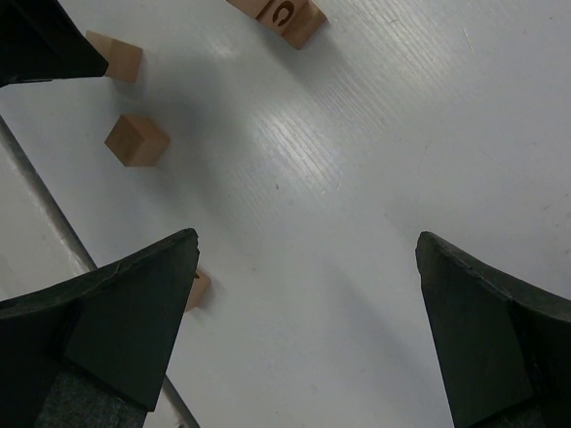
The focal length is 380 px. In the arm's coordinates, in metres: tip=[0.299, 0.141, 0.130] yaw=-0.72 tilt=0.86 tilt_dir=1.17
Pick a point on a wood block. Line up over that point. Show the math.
Wood block: at (310, 18)
Where the gripper would land: (373, 207)
Error right in the picture ≈ -0.040 m
Error up in the picture ≈ 0.126 m
Picture right, in the arm's axes = (cos(yaw), sin(yaw)) = (cos(-0.72), sin(-0.72)) = (0.752, -0.659)
Picture up, in the arm's axes = (-sin(yaw), cos(yaw)) = (0.659, 0.752)
Move = error right × picture right + error up × picture up = -0.040 × (0.752, -0.659) + 0.126 × (0.659, 0.752) = (0.053, 0.121) m
New position = tip + move = (0.299, 0.141) + (0.053, 0.121) = (0.352, 0.262) m
Length of the move = √(0.053² + 0.121²) = 0.132 m
Lined up before moving (within 0.02 m)? 0.132 ≥ 0.02, so no
